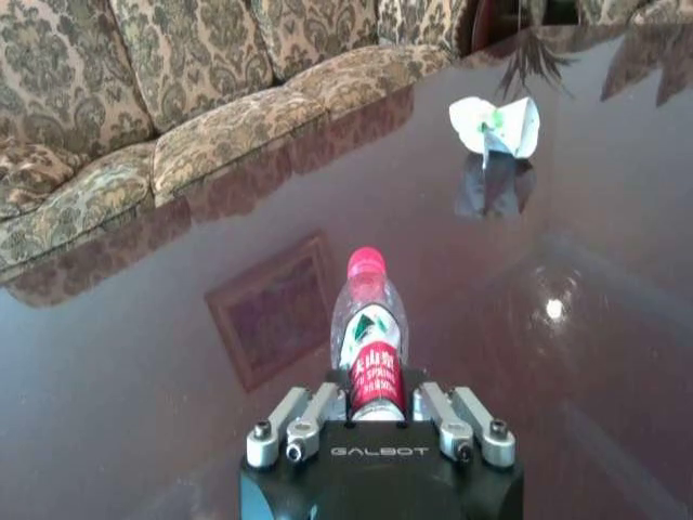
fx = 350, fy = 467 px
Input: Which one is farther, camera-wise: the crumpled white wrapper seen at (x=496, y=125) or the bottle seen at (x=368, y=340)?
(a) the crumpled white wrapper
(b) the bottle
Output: a
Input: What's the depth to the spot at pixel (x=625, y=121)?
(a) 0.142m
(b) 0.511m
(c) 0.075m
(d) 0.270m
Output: b
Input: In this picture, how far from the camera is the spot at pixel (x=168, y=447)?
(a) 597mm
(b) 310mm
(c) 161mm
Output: b
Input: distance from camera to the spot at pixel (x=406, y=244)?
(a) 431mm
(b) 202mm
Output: a
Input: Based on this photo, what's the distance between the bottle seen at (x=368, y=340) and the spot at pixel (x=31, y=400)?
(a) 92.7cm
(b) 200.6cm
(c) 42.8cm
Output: c
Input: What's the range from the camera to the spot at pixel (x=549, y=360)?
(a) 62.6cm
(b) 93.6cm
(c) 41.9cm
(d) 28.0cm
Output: d
